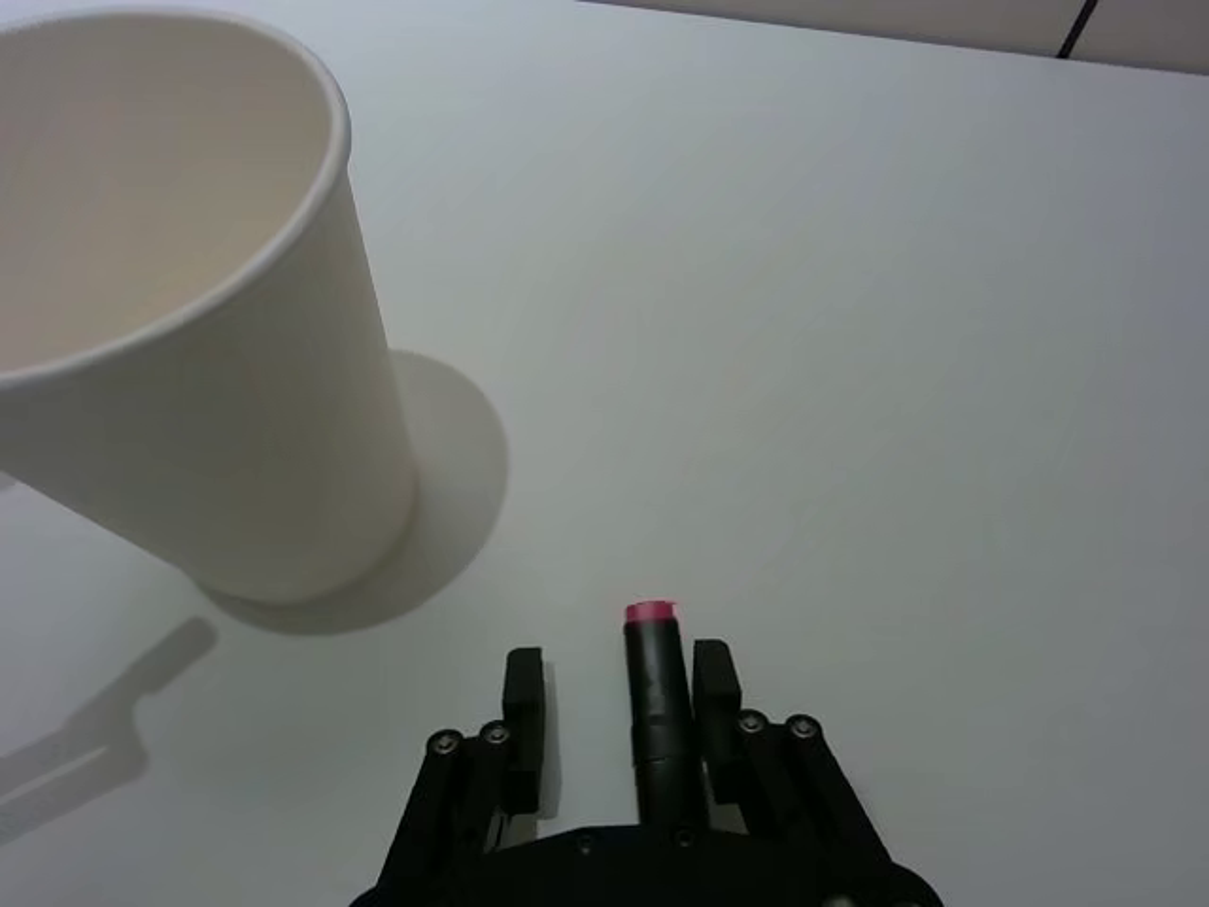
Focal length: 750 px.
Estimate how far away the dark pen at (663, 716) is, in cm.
16.5
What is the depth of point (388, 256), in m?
0.267
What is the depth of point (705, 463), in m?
0.225
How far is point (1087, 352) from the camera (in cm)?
24.3
